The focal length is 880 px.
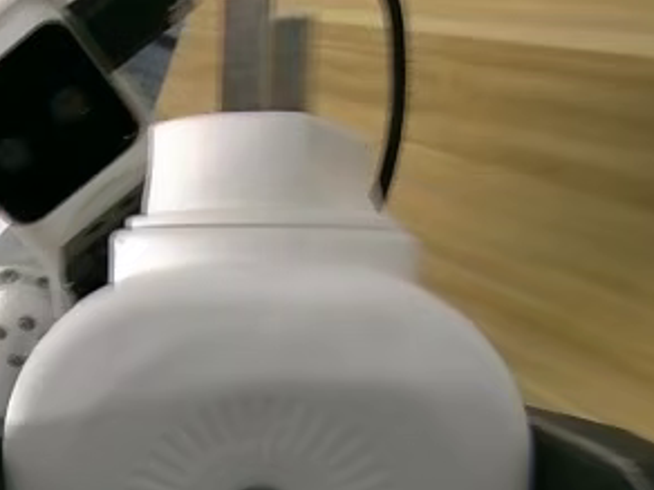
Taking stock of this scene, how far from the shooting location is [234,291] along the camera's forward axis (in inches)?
3.49

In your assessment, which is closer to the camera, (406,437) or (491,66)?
(406,437)

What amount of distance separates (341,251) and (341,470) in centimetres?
2.4

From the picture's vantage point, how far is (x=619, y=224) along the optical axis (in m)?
0.379

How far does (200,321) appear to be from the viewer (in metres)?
0.087

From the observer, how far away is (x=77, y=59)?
218mm

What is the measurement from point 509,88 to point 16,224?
28.7 centimetres

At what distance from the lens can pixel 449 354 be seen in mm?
90

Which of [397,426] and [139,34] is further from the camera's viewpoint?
[139,34]

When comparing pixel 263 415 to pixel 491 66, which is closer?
pixel 263 415

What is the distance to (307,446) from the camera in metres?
0.088

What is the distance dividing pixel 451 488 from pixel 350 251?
0.090 feet

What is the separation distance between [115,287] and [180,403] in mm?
14

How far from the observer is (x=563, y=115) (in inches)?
16.50

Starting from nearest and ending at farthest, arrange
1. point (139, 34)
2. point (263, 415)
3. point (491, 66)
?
1. point (263, 415)
2. point (139, 34)
3. point (491, 66)

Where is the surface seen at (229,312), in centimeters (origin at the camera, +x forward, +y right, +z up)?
(8.8, -1.0, -0.7)

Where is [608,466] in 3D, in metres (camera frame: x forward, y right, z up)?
(0.084, 0.026, -0.021)

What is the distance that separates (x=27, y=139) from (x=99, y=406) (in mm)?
150

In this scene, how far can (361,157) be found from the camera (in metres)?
0.108

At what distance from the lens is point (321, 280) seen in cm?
9.1

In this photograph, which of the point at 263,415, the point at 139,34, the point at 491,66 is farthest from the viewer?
the point at 491,66

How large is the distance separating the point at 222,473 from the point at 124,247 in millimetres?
29

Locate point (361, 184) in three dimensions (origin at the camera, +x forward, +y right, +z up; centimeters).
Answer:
(10.7, 0.4, 0.7)
